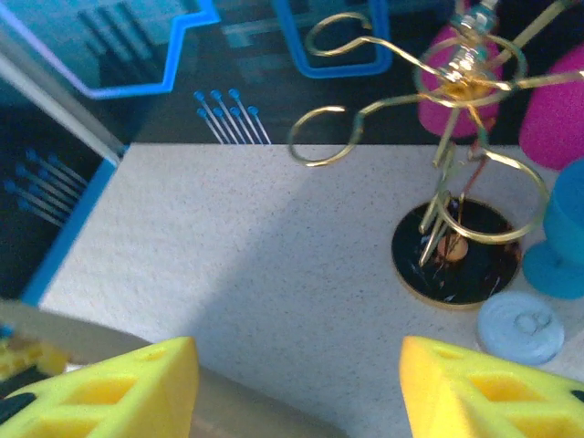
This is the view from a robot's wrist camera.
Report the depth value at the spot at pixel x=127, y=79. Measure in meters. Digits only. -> 0.635
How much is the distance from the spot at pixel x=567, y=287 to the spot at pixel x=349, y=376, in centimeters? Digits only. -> 27.4
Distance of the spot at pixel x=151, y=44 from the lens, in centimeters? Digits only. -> 54.4
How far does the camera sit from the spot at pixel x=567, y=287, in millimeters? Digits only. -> 407
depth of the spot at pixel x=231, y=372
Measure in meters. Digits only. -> 0.493
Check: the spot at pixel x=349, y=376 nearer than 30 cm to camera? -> no
